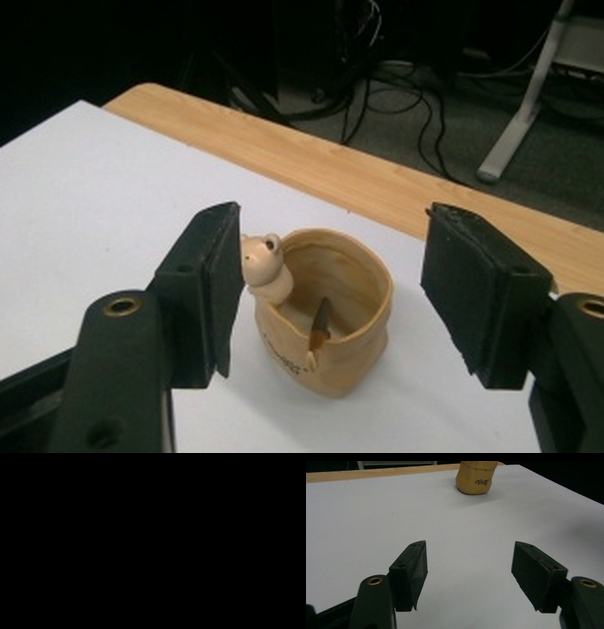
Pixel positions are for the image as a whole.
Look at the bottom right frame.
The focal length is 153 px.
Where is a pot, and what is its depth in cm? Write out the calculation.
Location: (475, 479)
Opposite edges: (456, 478), (491, 478)
Size in the image = 491 - 456 = 35 px
Real size ≈ 8.1 cm
Depth = focal length · real size / size in the image = 153 · 8.1 / 35 = 35.4 cm
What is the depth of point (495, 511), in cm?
32.4
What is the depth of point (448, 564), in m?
0.208
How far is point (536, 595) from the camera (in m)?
0.077
